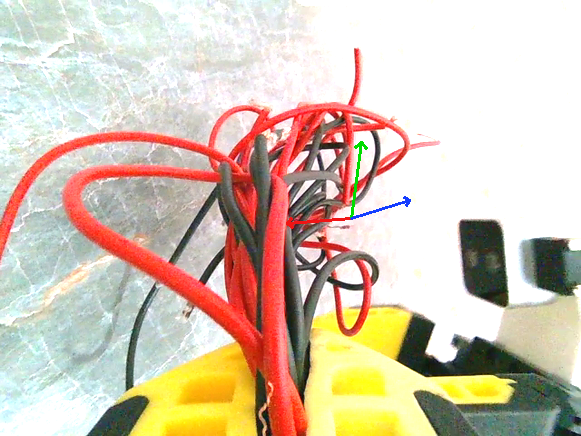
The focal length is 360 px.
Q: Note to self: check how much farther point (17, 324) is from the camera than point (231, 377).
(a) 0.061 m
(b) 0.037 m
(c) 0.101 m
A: a
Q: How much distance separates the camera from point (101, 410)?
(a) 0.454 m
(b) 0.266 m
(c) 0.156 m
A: c
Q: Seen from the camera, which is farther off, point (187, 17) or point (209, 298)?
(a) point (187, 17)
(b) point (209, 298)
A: a
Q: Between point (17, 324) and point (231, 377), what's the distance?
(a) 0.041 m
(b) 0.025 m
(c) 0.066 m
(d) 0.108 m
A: d
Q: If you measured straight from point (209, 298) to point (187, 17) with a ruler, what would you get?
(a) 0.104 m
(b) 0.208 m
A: b
